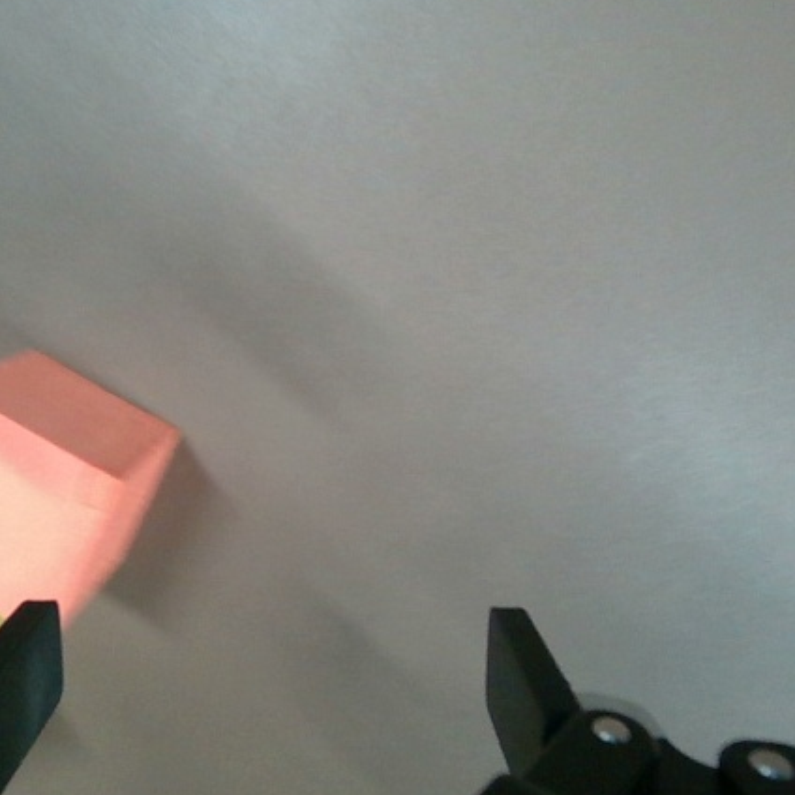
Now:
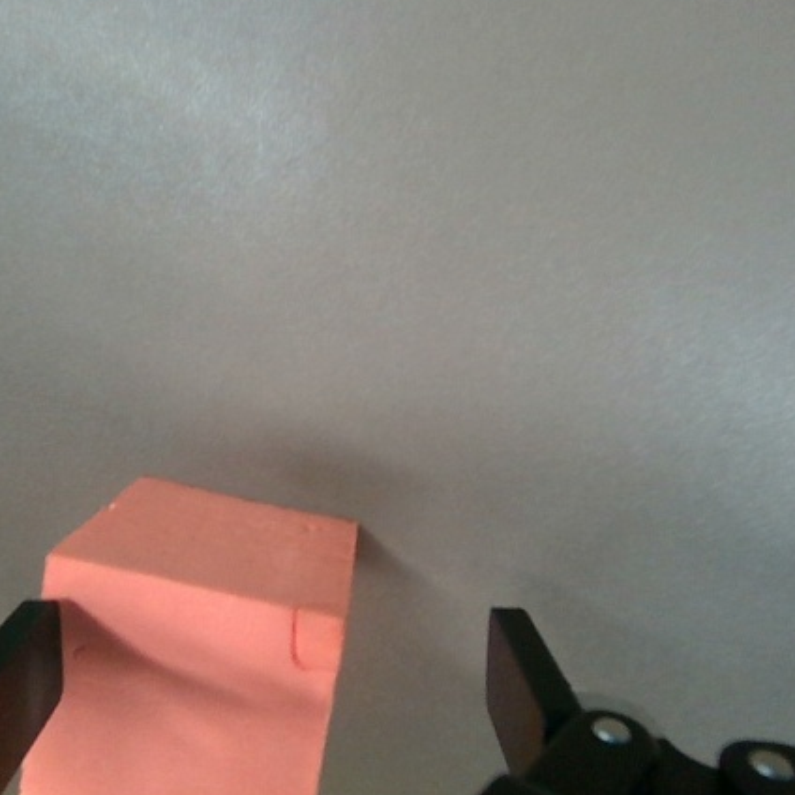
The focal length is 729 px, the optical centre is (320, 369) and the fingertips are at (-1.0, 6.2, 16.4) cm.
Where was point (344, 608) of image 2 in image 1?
[129, 477]
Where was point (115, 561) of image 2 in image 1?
out of view
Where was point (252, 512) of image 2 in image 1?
[103, 400]
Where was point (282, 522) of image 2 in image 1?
[120, 412]
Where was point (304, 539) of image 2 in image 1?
[127, 426]
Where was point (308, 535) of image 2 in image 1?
[132, 425]
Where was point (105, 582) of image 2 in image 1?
out of view
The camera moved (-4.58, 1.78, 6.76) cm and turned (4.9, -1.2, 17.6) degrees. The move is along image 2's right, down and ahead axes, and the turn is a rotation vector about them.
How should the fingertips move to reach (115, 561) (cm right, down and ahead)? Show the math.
Match in image 1: out of view, so can't triangulate
Depth by eye ≈ 14.8 cm
Right of the camera = (x - centre x) · depth / focal length = (115 - 320) · 14.8 / 729 = -4.2 cm
Down from the camera = (y - centre y) · depth / focal length = (561 - 369) · 14.8 / 729 = 3.9 cm
Offset = (right, down, depth) - fingertips = (-4.2, 3.9, 14.8) - (-1.0, 6.2, 16.4) = (-3.2, -2.3, -1.6) cm
Would the fingertips close on that exact spot? no
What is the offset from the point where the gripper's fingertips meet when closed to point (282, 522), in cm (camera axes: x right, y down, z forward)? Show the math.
Match in image 1: (120, 412)
Lens distortion: small
Without the rotation = (120, 412) rotated by (-4.9, 1.2, -17.6) degrees = (166, 530)
Disparity in x = 166 - 282 = -116 px
Pixels from centre = 166 - 320 = -154 px
Depth = (focal length · move right - pixels from centre · move ahead) / disparity = (729 · (-4.58) - (-154) · 6.76) / (-116) = (-3338.82 - (-1041.04)) / (-116) = -2297.78 / (-116) = 19.8 cm
Right of the camera = (x - centre x) · depth / focal length = (282 - 320) · 19.8 / 729 = -1.0 cm
Down from the camera = (y - centre y) · depth / focal length = (522 - 369) · 19.8 / 729 = 4.2 cm
Offset = (right, down, depth) - fingertips = (-1.0, 4.2, 19.8) - (-1.0, 6.2, 16.4) = (0.0, -2.0, 3.4) cm
Would the fingertips close on that exact spot? no
